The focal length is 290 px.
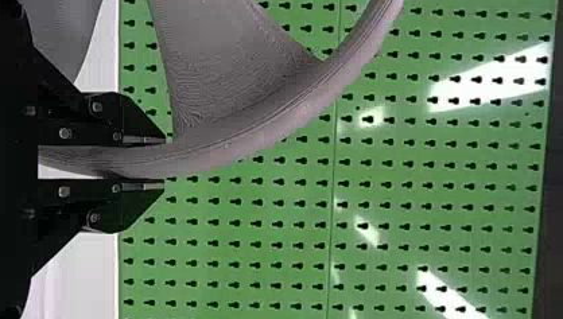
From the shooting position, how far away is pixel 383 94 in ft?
2.19

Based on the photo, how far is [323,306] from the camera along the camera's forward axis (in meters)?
0.68

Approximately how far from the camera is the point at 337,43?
66.0 centimetres

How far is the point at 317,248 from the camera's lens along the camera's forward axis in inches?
26.79

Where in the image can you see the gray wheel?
(263, 129)

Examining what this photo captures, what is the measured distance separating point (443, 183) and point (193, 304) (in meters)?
0.66

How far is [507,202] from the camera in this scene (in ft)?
2.22

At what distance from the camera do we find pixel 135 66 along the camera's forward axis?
65.6cm

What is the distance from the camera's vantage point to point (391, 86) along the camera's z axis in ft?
2.19

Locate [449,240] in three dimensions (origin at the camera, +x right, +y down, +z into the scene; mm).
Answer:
(397, 192, 681)

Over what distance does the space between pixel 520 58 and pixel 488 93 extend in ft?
0.34

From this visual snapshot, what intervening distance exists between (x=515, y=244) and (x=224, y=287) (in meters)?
0.70

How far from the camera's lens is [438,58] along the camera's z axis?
0.67m

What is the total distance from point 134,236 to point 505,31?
3.216 feet

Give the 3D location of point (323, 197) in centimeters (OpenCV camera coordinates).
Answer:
(9.8, 8.8, 67.5)
